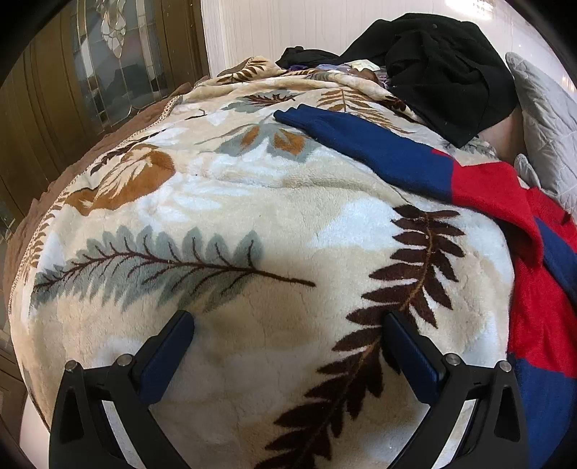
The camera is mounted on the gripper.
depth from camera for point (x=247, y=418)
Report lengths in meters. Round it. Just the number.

0.08

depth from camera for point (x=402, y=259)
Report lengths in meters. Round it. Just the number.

0.13

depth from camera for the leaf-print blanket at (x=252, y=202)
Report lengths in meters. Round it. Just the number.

0.16

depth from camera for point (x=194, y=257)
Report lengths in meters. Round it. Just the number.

0.13

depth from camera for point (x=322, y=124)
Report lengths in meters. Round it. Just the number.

0.23

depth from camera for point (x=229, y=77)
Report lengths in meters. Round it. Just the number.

0.41

